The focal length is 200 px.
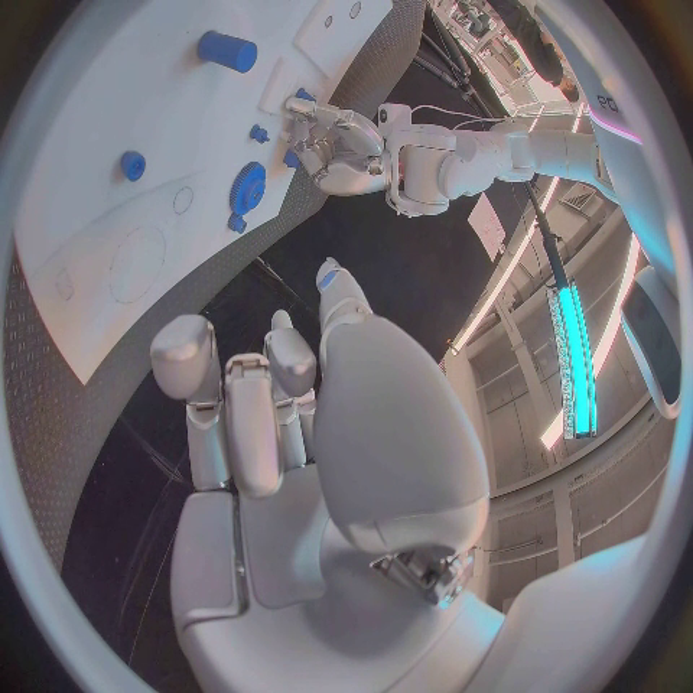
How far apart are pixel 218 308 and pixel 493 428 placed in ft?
10.73

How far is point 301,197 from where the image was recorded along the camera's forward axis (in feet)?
1.45

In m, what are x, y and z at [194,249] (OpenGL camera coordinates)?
(-0.175, 0.093, -0.183)

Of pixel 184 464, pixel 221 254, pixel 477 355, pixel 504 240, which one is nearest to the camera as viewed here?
pixel 221 254

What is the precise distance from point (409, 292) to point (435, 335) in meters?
0.30

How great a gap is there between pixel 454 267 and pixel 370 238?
539 millimetres

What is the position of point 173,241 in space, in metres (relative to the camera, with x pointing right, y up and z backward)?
(-0.168, 0.085, -0.143)

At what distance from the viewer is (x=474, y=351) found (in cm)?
271.8

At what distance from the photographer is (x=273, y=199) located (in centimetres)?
31.3

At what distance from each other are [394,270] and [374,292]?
15.4 cm

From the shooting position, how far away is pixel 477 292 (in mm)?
1077

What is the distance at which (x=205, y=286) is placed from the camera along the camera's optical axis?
0.26 meters

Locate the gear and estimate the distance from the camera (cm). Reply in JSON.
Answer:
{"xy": [246, 189], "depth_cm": 19.1}

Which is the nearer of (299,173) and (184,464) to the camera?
(299,173)

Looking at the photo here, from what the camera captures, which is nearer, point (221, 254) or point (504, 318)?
point (221, 254)

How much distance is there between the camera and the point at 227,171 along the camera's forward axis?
15.8 centimetres

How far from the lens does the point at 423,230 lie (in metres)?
0.97

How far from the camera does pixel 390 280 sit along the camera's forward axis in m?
1.07
